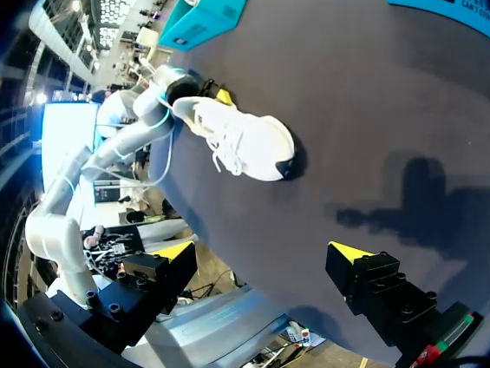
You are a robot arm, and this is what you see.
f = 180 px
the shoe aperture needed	10 cm
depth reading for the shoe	27 cm
